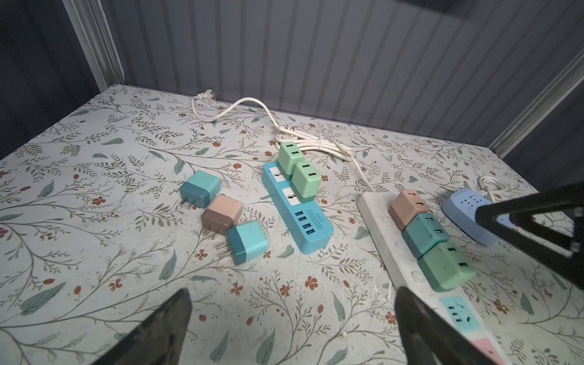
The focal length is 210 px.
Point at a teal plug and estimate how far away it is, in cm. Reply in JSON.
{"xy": [246, 236], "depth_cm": 26.3}
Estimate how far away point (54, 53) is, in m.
0.399
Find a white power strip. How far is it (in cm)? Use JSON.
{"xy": [374, 203], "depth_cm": 34.5}
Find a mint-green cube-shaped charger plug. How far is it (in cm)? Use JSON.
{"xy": [447, 268], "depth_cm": 23.9}
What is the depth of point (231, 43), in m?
0.501
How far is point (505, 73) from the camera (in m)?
0.565
